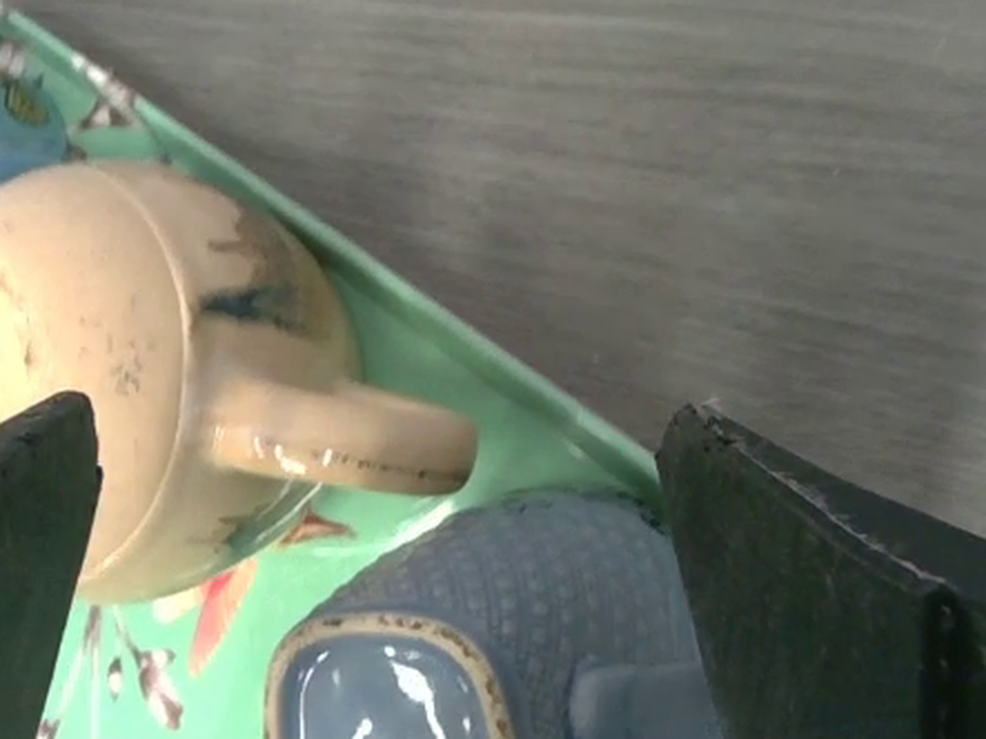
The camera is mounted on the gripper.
If the gripper was sweeping rightward in the camera view to line up with the beige mug near (110, 348) and stopped now, which describes its error, stopped short or overshot? overshot
To move the green tray near (199, 715) off the picture by the shortest route, should it be slid left or right? left
In a swap of the grey-blue textured mug near (577, 615) and the beige mug near (110, 348), is the grey-blue textured mug near (577, 615)'s trip across the image toward the right or left? left
